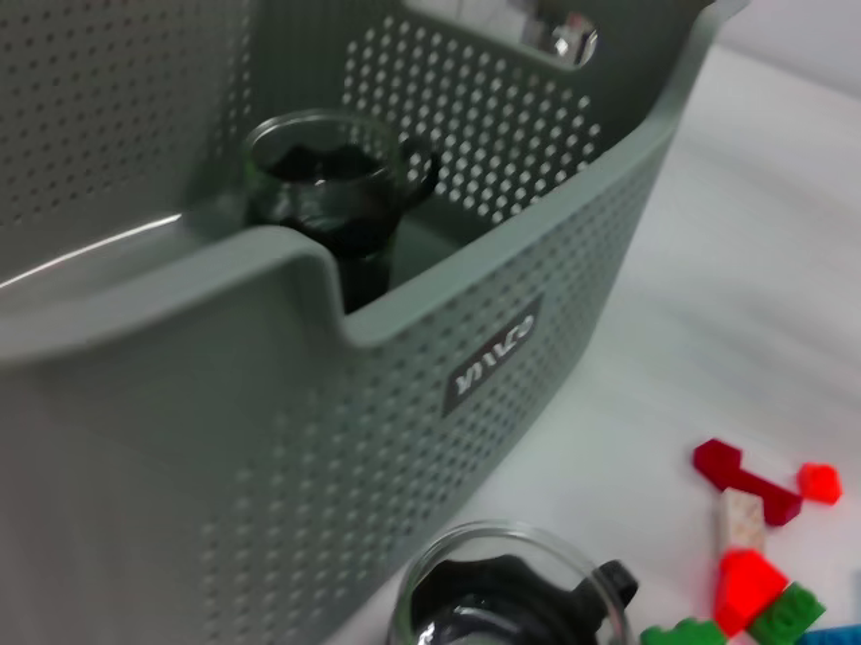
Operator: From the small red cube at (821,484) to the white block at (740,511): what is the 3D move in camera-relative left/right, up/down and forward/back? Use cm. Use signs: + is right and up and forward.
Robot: -4.7, -0.7, -2.5
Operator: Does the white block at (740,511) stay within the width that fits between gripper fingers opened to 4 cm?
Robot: Yes
